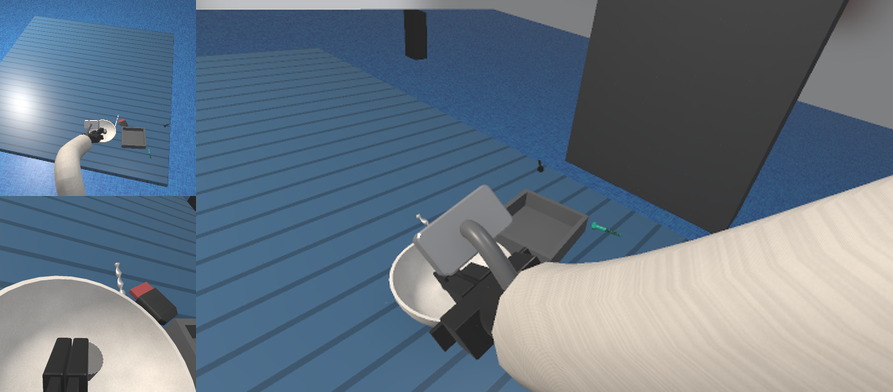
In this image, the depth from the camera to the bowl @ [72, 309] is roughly 152 millimeters.
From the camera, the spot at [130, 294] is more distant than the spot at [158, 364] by 80 millimeters.
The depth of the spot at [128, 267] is 252 millimeters.
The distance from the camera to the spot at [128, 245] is 286 millimeters.
